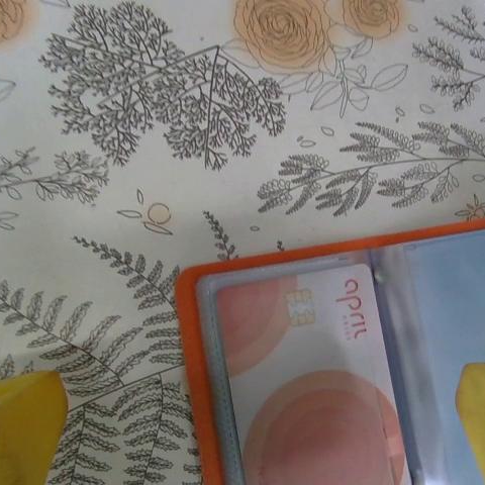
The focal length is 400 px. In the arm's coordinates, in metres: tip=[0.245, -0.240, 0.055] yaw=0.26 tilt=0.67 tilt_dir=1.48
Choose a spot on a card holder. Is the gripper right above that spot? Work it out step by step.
Card holder: pixel (472, 303)
Going straight down, the gripper lands at: (230, 366)
Error right in the picture ≈ 0.088 m
Error up in the picture ≈ 0.019 m
Picture right, in the arm's axes = (cos(yaw), sin(yaw)) = (cos(0.26), sin(0.26)) = (0.966, 0.257)
Picture up, in the arm's axes = (-sin(yaw), cos(yaw)) = (-0.257, 0.966)
Move = error right × picture right + error up × picture up = 0.088 × (0.966, 0.257) + 0.019 × (-0.257, 0.966) = (0.080, 0.041) m
Target = tip + move = (0.245, -0.240) + (0.080, 0.041) = (0.325, -0.199) m
Distance to move = √(0.080² + 0.041²) = 0.090 m
Lined up (within 0.02 m)? 0.090 ≥ 0.02, so no
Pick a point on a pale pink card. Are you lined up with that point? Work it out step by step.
Pale pink card: pixel (315, 384)
Going straight down, the gripper lands at: (230, 366)
Error right in the picture ≈ 0.029 m
Error up in the picture ≈ -0.007 m
Picture right, in the arm's axes = (cos(yaw), sin(yaw)) = (cos(0.26), sin(0.26)) = (0.966, 0.257)
Picture up, in the arm's axes = (-sin(yaw), cos(yaw)) = (-0.257, 0.966)
Move = error right × picture right + error up × picture up = 0.029 × (0.966, 0.257) + (-0.007) × (-0.257, 0.966) = (0.030, 0.001) m
Target = tip + move = (0.245, -0.240) + (0.030, 0.001) = (0.275, -0.239) m
Distance to move = √(0.030² + 0.001²) = 0.030 m
Lined up (within 0.02 m)? 0.030 ≥ 0.02, so no
